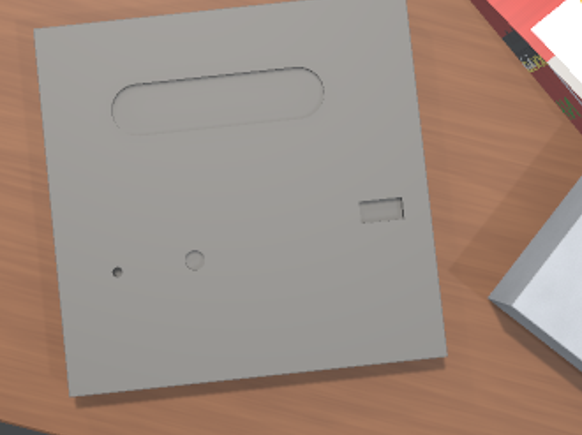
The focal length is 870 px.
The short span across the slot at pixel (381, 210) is 12 millimeters.
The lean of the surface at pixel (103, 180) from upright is 90 degrees.
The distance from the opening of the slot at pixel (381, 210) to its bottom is 5 millimeters.
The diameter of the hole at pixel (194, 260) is 11 millimeters.
